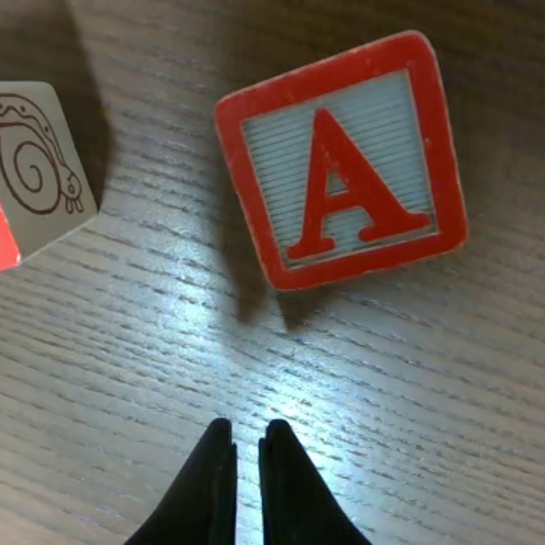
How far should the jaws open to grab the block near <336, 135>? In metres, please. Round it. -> 0.03 metres.
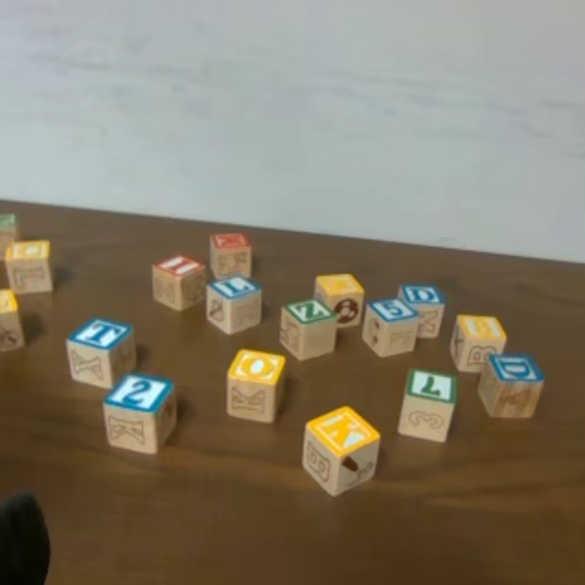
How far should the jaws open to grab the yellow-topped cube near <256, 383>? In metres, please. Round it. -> 0.03 metres.
